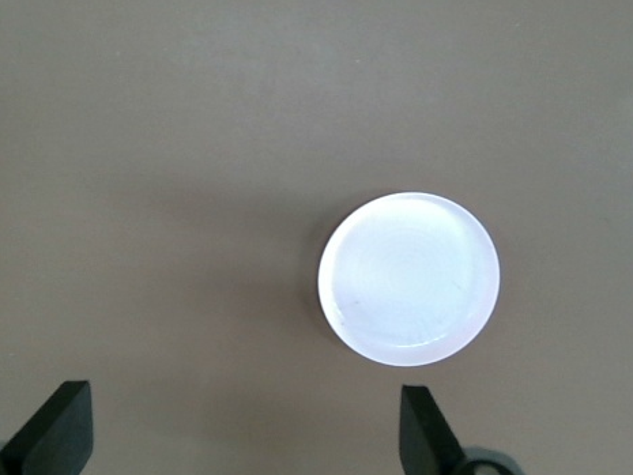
Q1. What is the distance between the camera and the pink plate at (x=407, y=281)?
A1. 56 centimeters.

Q2. The point at (x=144, y=289): less than 30 centimeters from camera? True or false?
A2. False.

Q3. Is the point at (x=347, y=275) nearer than 20 centimeters to the camera or not? True or false?
A3. False.

Q4. How far does the point at (x=278, y=331) lie from the point of view of this shot?
A4. 58 centimeters.

Q5. Find the depth of the point at (x=274, y=151).
A5. 54 centimeters.

Q6. What's the depth to the point at (x=128, y=19)?
A6. 50 centimeters.

Q7. Determine whether the point at (x=496, y=257) is positioned at a distance of less than 20 centimeters from the camera. True or false?
A7. False.

Q8. What depth would a depth sensor at the camera report for the point at (x=30, y=61)?
A8. 51 centimeters.

